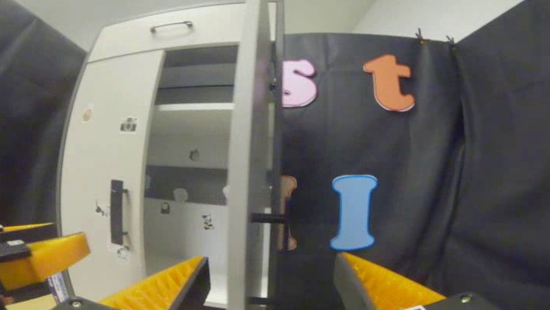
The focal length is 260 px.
Work out how far the spot at pixel (211, 85) is from the camera's viewpoint.
A) 0.755 meters B) 0.400 meters C) 1.424 meters
A)

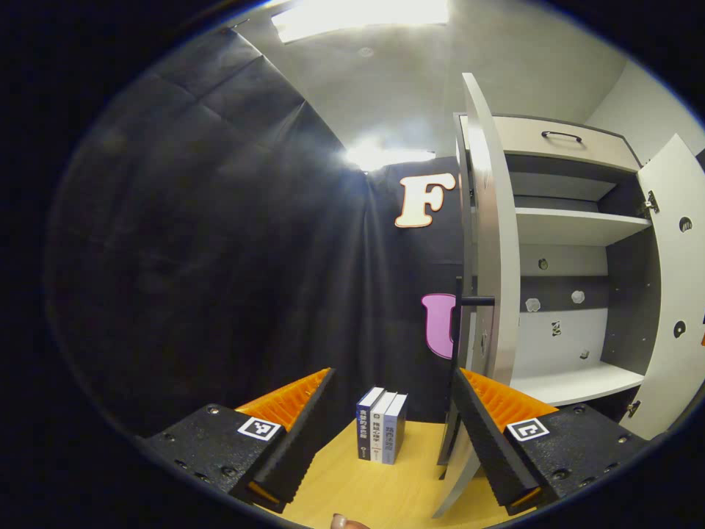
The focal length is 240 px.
Work out how far the spot at pixel (546, 231) is from the camera's viewpoint.
A) 0.233 meters B) 0.414 meters
B)

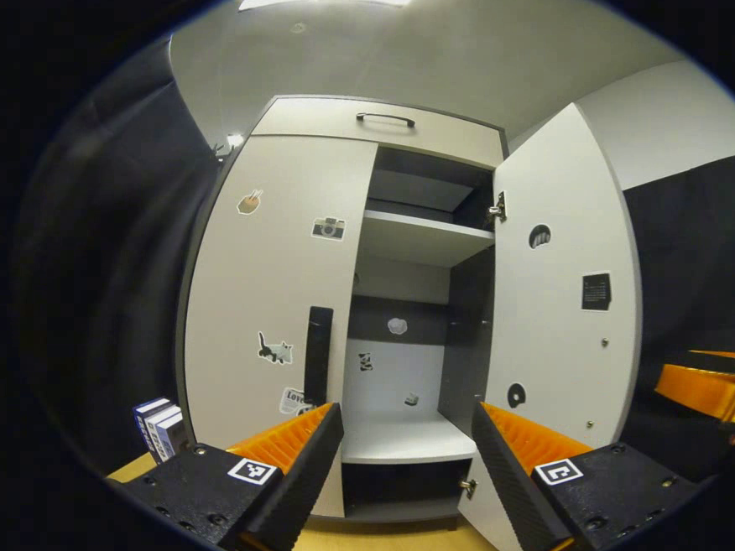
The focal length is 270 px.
Work out how far the spot at pixel (313, 388) is from the camera's viewpoint.
A) 0.457 meters B) 0.308 meters C) 0.139 meters D) 0.207 meters
B)

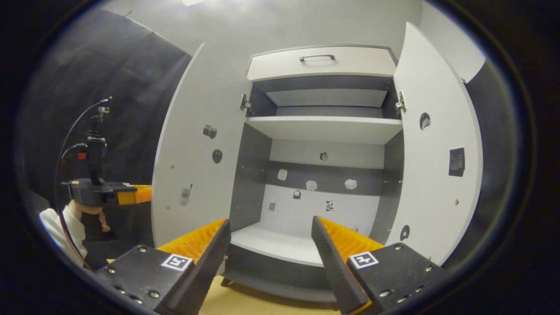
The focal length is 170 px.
Work out how far the spot at pixel (396, 170) is from the camera's viewpoint.
A) 0.228 meters B) 0.689 meters C) 0.396 meters D) 1.197 meters
C)

